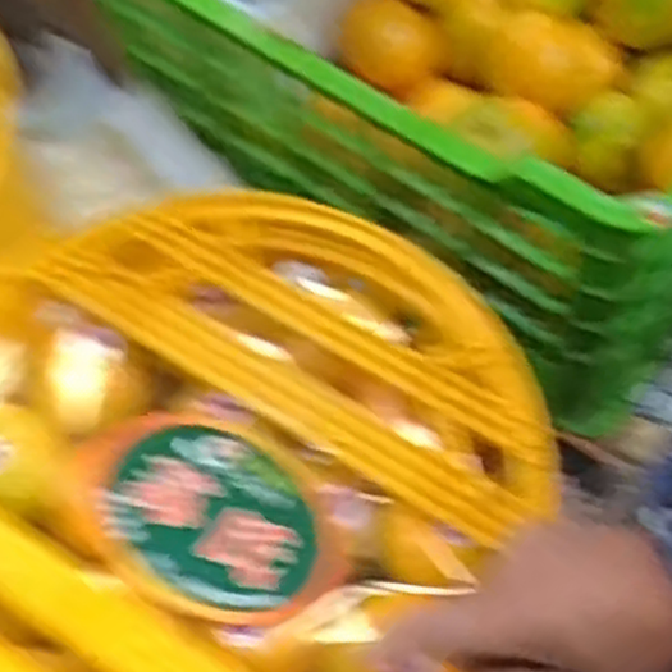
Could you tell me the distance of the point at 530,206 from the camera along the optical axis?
0.523m

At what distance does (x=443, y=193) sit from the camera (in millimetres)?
583

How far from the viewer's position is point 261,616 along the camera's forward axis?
0.441 m

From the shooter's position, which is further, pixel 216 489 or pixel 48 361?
pixel 48 361

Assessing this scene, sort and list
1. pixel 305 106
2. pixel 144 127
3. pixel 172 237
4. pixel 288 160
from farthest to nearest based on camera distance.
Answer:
pixel 144 127, pixel 288 160, pixel 305 106, pixel 172 237

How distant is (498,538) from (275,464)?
11.8cm

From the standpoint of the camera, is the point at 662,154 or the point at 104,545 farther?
the point at 662,154

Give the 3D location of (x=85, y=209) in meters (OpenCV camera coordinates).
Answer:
(-0.187, -0.093, 0.771)

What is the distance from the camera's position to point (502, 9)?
70.3 cm

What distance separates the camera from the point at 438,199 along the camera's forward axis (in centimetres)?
59.3

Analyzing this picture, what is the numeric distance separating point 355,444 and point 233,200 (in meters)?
0.150

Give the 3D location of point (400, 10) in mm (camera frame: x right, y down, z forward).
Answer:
(47, -222, 689)

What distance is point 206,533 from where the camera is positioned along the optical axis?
460 millimetres

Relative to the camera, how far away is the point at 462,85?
0.708 meters

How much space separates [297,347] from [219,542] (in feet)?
0.342

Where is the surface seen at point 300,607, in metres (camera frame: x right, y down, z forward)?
(-0.017, 0.127, 0.441)

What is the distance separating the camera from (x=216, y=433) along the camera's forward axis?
488 mm

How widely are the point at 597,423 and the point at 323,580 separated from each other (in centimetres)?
31.5

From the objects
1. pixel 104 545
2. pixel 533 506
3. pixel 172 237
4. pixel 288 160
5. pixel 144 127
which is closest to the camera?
pixel 533 506

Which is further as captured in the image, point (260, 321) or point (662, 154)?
point (662, 154)

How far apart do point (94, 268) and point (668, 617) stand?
0.341 m

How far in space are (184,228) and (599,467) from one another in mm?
333

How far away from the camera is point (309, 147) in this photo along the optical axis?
2.207 ft
